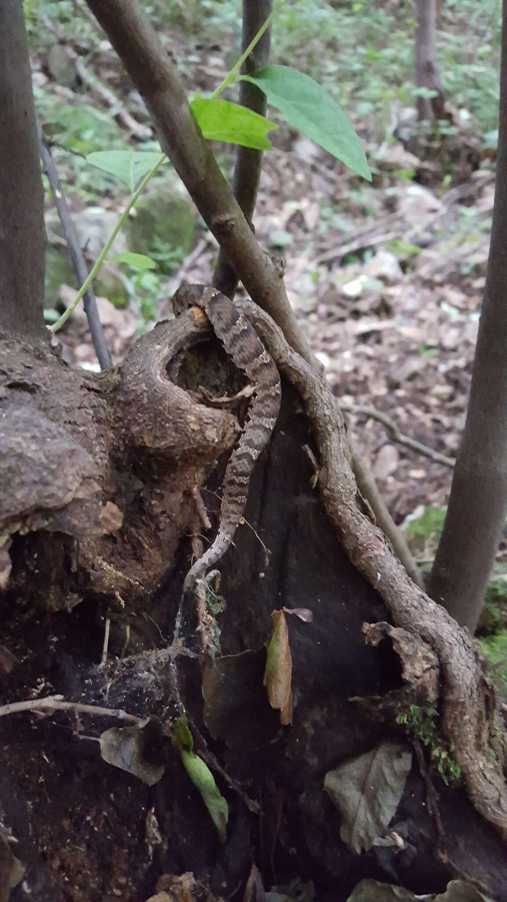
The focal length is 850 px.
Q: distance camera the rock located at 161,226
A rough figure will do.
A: About 170 centimetres from the camera.
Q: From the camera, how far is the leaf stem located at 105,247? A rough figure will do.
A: 62 centimetres from the camera.
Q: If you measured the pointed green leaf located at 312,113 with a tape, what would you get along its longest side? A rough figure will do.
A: I'd say 10 centimetres.
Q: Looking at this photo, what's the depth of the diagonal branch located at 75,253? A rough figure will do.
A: It's about 78 centimetres away.
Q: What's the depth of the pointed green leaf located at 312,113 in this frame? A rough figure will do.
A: Roughly 53 centimetres.
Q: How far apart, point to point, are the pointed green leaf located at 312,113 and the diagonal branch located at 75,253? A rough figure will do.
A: I'd say 32 centimetres.
